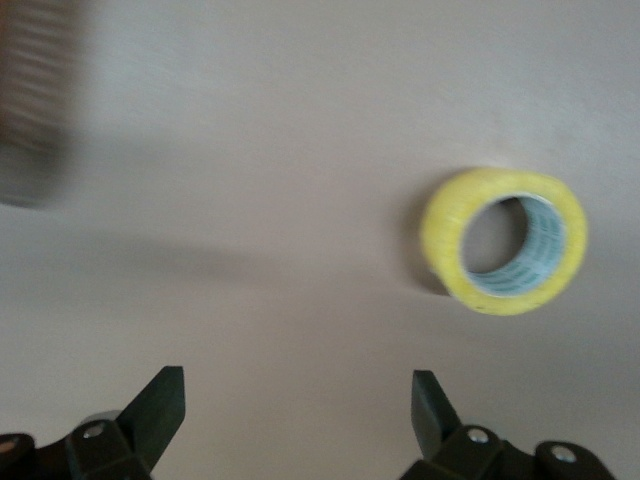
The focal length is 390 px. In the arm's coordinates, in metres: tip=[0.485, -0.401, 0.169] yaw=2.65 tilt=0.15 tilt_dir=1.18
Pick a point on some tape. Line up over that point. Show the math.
Tape: pixel (550, 257)
Going straight down, the gripper lands at: (307, 266)
Offset right in the image ~ 0.192 m
Offset up in the image ~ 0.013 m
Image right, in the arm's axes = (cos(yaw), sin(yaw)) = (cos(2.65), sin(2.65)) = (-0.882, 0.472)
Image up, in the arm's axes = (-sin(yaw), cos(yaw)) = (-0.472, -0.882)
Move = offset right * image right + offset up * image up = 0.192 * (-0.882, 0.472) + 0.013 * (-0.472, -0.882) = (-0.175, 0.079) m
New position = tip + move = (0.485, -0.401) + (-0.175, 0.079) = (0.310, -0.322) m
Distance to move = sqrt((-0.175)**2 + 0.079**2) = 0.192 m
Lined up before the move (within 0.02 m)? 0.192 >= 0.02, so no
